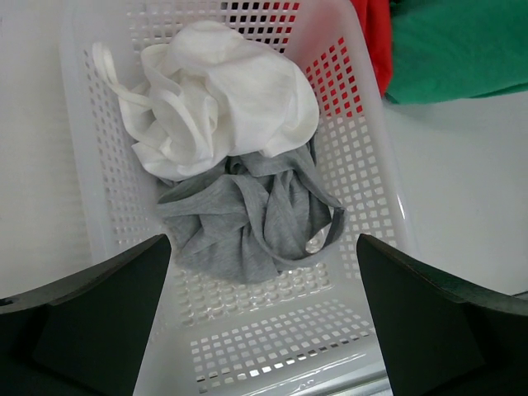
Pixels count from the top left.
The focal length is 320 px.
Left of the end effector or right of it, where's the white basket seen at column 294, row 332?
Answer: Relative to the gripper, the white basket seen at column 294, row 332 is on the right.
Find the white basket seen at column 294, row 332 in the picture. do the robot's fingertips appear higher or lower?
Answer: The robot's fingertips are higher in the picture.
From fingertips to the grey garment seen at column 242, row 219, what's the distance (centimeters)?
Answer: The separation between the fingertips and the grey garment seen at column 242, row 219 measures 16.8 centimeters.
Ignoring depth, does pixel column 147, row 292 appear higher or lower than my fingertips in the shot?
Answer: In the shot, pixel column 147, row 292 appears lower than the fingertips.
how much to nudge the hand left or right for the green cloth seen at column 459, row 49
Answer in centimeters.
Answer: The lateral move that lines the hand up with the green cloth seen at column 459, row 49 is 20.6 centimeters right.
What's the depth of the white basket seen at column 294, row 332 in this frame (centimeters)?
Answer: The white basket seen at column 294, row 332 has a depth from the camera of 30.8 centimeters.
